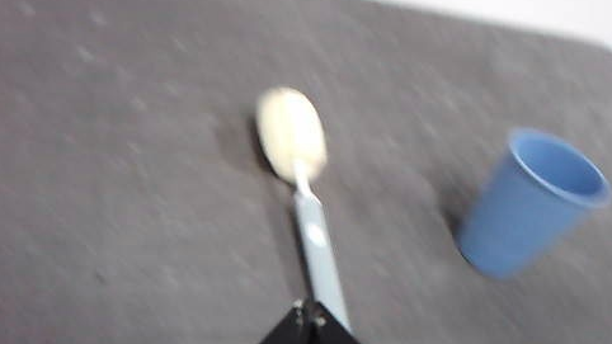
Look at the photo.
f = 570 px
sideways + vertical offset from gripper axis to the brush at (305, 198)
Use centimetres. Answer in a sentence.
The in-plane displacement from the gripper axis to the brush at (305, 198) amounts to 0.3 centimetres to the left and 8.2 centimetres down.

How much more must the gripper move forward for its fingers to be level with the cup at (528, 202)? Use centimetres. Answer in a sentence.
The approach-axis offset between the TCP and the cup at (528, 202) is 29.2 centimetres.

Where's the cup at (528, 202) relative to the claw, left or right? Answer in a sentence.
The cup at (528, 202) lies to the gripper's right.

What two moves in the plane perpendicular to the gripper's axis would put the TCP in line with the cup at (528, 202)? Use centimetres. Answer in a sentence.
The alignment correction needed for the cup at (528, 202) in the end effector's frame is 16.5 centimetres to the right and 7.8 centimetres down.

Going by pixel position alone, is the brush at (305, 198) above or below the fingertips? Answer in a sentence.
The brush at (305, 198) appears above the fingertips in the image.

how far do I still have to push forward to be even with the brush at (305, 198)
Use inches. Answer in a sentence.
In the pointing direction, the distance still to close between the jaws and the brush at (305, 198) is 12.2 inches.

